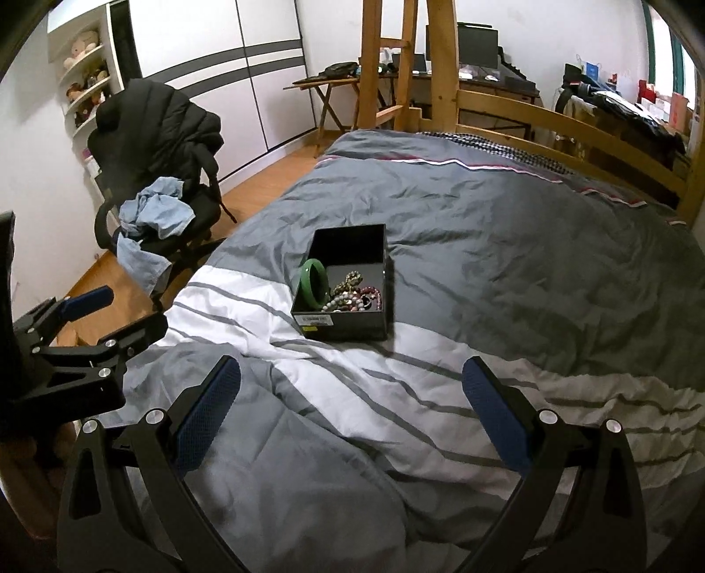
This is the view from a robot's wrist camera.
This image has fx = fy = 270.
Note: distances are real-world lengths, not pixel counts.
**Straight-line distance, the spot at pixel (312, 74) to the spot at pixel (467, 165)?**
248.9 cm.

**How far does the camera sit from the spot at pixel (512, 456)?**
6.4 cm.

**Which is at less depth: the spot at pixel (332, 461) or the spot at pixel (529, 331)?**
The spot at pixel (332, 461).

**How do the spot at pixel (467, 165) and the spot at pixel (312, 74) compare, which is closer to the camera?**
The spot at pixel (467, 165).

**Nearer to camera: the spot at pixel (465, 491), or the spot at pixel (288, 179)?**
The spot at pixel (465, 491).

